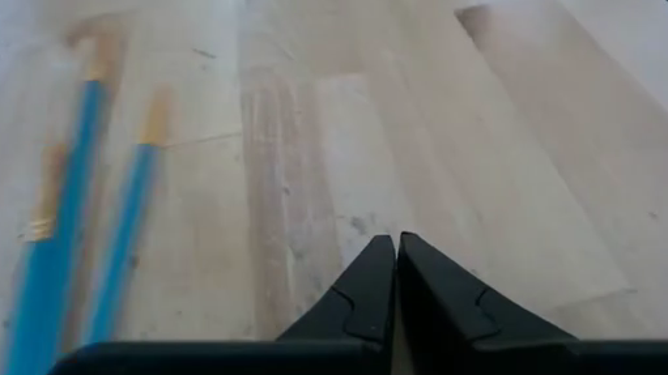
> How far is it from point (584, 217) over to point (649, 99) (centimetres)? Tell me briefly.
Close to 6 cm.
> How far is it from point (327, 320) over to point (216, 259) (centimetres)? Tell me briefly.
Close to 6 cm.
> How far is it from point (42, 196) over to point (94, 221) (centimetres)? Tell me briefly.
Close to 2 cm.
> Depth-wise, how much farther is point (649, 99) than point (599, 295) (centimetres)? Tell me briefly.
4 cm.
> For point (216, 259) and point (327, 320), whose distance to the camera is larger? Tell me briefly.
My answer is point (216, 259).
